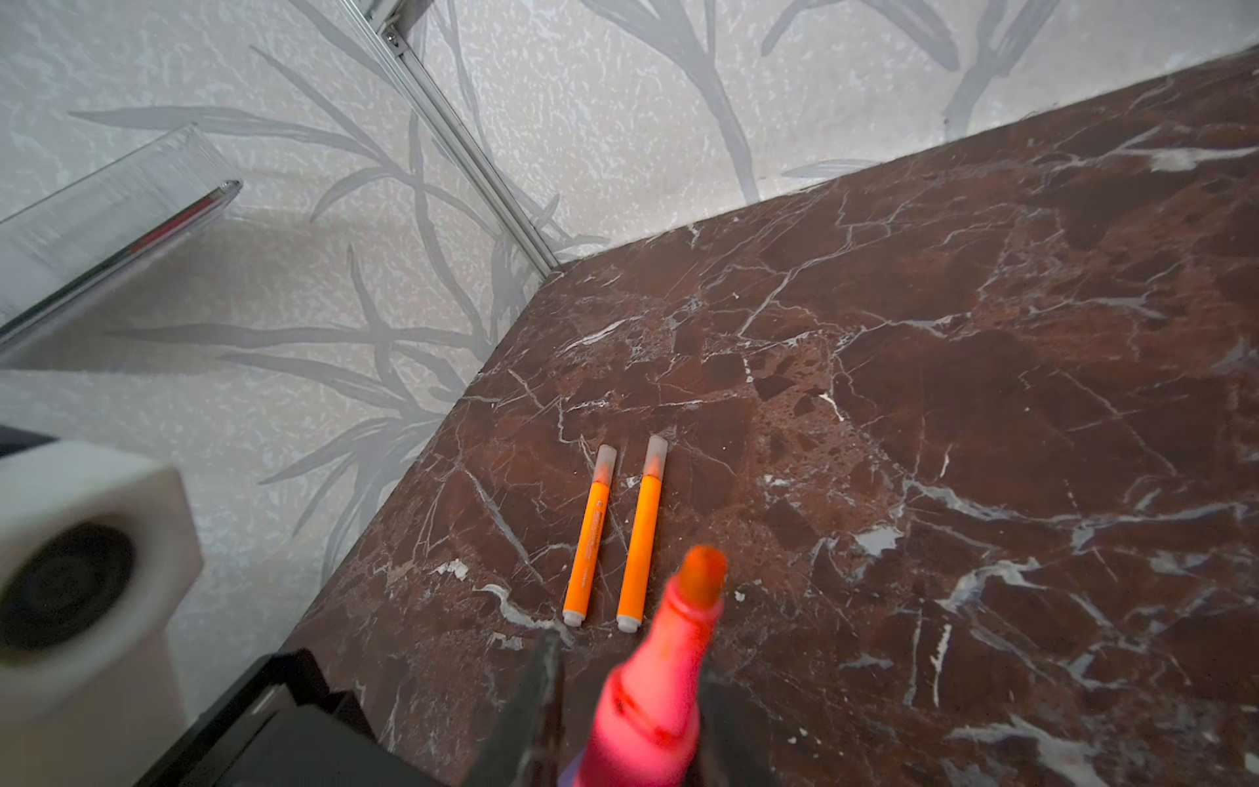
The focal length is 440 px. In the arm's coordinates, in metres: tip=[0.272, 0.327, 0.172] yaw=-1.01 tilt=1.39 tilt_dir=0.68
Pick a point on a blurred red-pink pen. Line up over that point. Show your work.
Blurred red-pink pen: pixel (654, 688)
Going straight down, the gripper lands: below the image
Offset right in the image ≈ 0.022 m
Offset up in the image ≈ -0.017 m (as if seen from straight overhead; perspective puts the point's pixel above the landing spot)
Image right, in the arm's axes = (cos(yaw), sin(yaw)) = (cos(-1.01), sin(-1.01)) = (0.532, -0.847)
Image up, in the arm's axes = (-sin(yaw), cos(yaw)) = (0.847, 0.532)
Move = offset right * image right + offset up * image up = 0.022 * (0.532, -0.847) + (-0.017) * (0.847, 0.532) = (-0.003, -0.028) m
Goal = tip + move = (0.272, 0.327) + (-0.003, -0.028) = (0.269, 0.299) m
Distance to move = sqrt((-0.003)^2 + (-0.028)^2) = 0.028 m
Lined up already (within 0.02 m)? 0.028 >= 0.02, so no
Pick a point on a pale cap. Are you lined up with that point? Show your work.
Pale cap: pixel (604, 462)
Going straight down, the gripper lands: below the image
Offset right in the image ≈ -0.096 m
Offset up in the image ≈ 0.212 m
Image right, in the arm's axes = (cos(yaw), sin(yaw)) = (cos(-1.01), sin(-1.01)) = (0.532, -0.847)
Image up, in the arm's axes = (-sin(yaw), cos(yaw)) = (0.847, 0.532)
Move = offset right * image right + offset up * image up = -0.096 * (0.532, -0.847) + 0.212 * (0.847, 0.532) = (0.128, 0.194) m
Goal = tip + move = (0.272, 0.327) + (0.128, 0.194) = (0.400, 0.521) m
Distance to move = sqrt(0.128^2 + 0.194^2) = 0.232 m
Lined up (within 0.02 m)? 0.232 >= 0.02, so no
